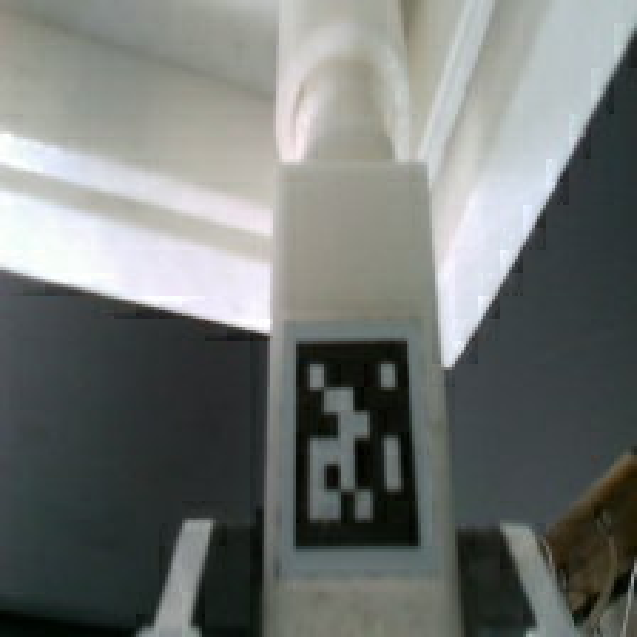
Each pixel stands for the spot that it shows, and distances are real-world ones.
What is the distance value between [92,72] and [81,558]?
25.9 centimetres

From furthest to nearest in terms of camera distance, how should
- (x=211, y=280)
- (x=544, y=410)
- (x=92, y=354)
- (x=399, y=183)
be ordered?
(x=544, y=410)
(x=92, y=354)
(x=211, y=280)
(x=399, y=183)

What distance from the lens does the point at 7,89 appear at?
4.58 inches

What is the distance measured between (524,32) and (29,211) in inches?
5.07

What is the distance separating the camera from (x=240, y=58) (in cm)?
12.9

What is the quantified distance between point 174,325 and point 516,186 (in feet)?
0.452

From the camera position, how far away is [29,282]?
0.179 meters

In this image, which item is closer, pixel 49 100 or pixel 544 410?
pixel 49 100

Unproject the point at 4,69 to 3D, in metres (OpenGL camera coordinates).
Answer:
(-0.083, 0.036, -0.117)

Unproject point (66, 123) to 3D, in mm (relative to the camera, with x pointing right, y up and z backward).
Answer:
(-67, 28, -118)

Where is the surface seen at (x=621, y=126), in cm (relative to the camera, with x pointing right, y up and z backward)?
(9.8, 3.5, -14.8)

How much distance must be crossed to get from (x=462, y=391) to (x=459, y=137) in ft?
0.377

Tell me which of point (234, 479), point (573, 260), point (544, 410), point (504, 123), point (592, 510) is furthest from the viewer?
point (592, 510)

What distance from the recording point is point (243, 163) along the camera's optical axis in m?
0.128

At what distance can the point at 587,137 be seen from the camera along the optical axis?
0.150 m

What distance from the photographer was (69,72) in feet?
0.398

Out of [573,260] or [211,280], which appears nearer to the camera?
[211,280]

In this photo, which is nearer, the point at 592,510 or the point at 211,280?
the point at 211,280

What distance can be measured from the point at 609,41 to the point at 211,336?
0.154m

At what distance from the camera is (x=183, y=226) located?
5.06 inches

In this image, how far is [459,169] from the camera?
12.4 centimetres

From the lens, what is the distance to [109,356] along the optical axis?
0.667ft
